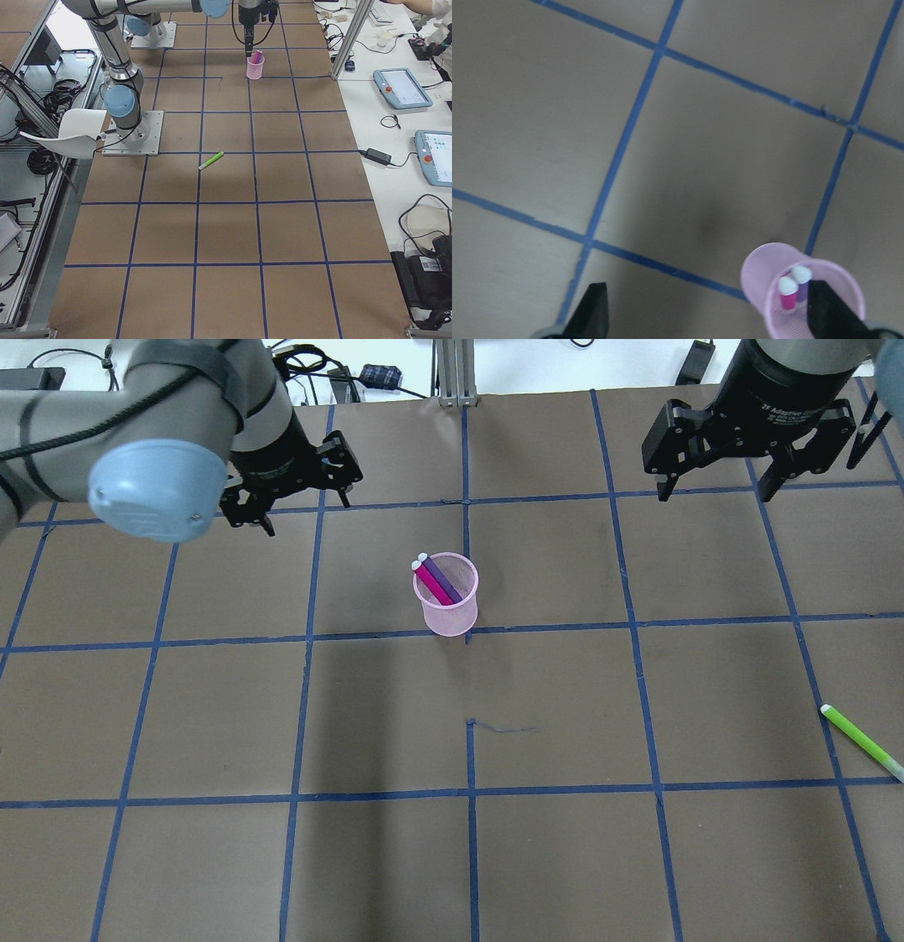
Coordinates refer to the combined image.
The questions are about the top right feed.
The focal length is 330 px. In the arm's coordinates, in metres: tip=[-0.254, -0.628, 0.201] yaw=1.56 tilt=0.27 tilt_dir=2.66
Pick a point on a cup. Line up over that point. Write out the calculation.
Cup: at (845, 288)
Spot straight below the gripper: (669, 246)
Offset right in the picture ≈ 0.144 m
Offset up in the picture ≈ -0.031 m
Picture right, in the arm's axes = (cos(yaw), sin(yaw)) = (cos(1.56), sin(1.56)) = (0.011, 1.000)
Picture up, in the arm's axes = (-sin(yaw), cos(yaw)) = (-1.000, 0.011)
Move = offset right × picture right + offset up × picture up = 0.144 × (0.011, 1.000) + (-0.031) × (-1.000, 0.011) = (0.033, 0.144) m
Target = tip + move = (-0.254, -0.628) + (0.033, 0.144) = (-0.221, -0.484) m
Distance to move = √(0.033² + 0.144²) = 0.148 m
Lined up before moving (within 0.02 m)? 0.148 ≥ 0.02, so no
